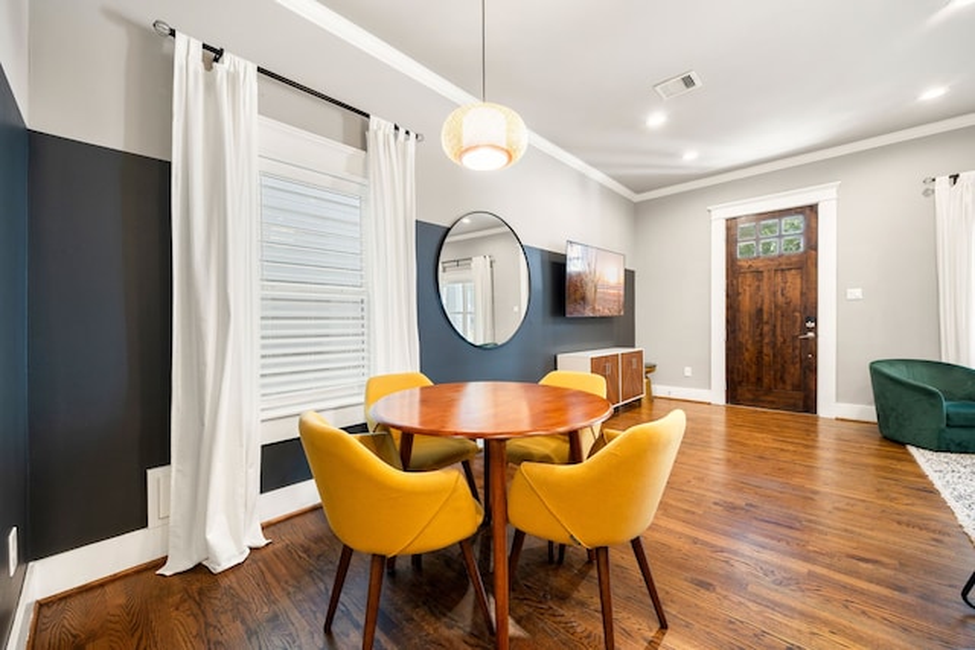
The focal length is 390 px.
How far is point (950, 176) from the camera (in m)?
3.60
